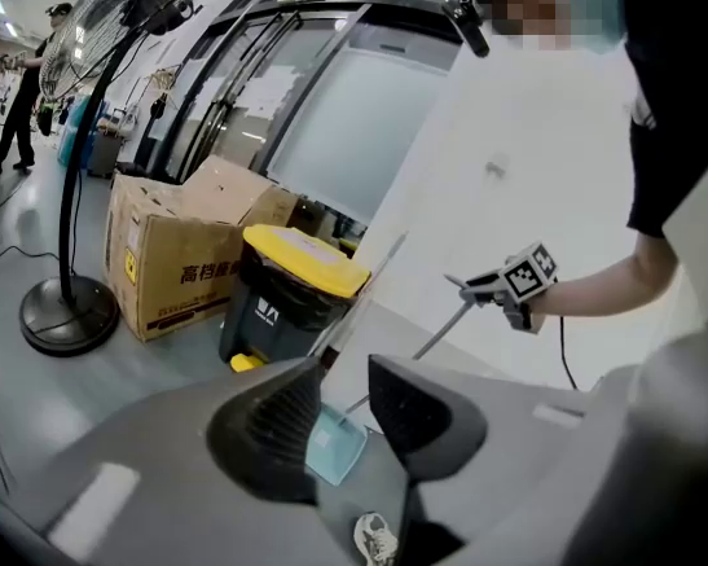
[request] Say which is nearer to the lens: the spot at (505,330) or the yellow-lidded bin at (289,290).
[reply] the yellow-lidded bin at (289,290)
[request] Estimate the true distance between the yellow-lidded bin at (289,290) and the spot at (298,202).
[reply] Straight line: 47.2 inches.
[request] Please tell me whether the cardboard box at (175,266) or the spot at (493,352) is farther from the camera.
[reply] The spot at (493,352), it's more distant.
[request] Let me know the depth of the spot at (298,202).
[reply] It's roughly 56.5 inches from the lens.
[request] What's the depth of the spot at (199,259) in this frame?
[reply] The camera is 22.8 inches from the spot at (199,259).
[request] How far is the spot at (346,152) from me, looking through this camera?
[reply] Roughly 42.8 inches from the viewpoint.
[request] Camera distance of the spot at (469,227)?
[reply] It's 28.8 inches away.
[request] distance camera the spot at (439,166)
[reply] 27.8 inches.
